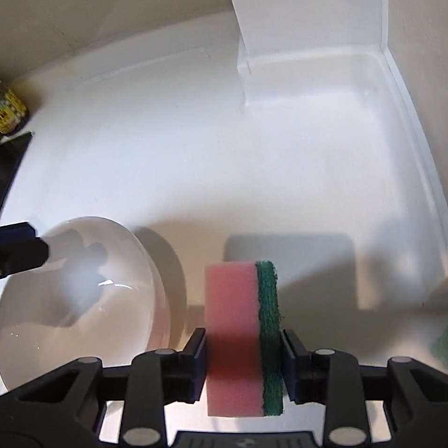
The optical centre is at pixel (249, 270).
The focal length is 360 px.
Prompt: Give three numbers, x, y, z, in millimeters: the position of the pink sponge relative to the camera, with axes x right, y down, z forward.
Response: -7, 24, 138

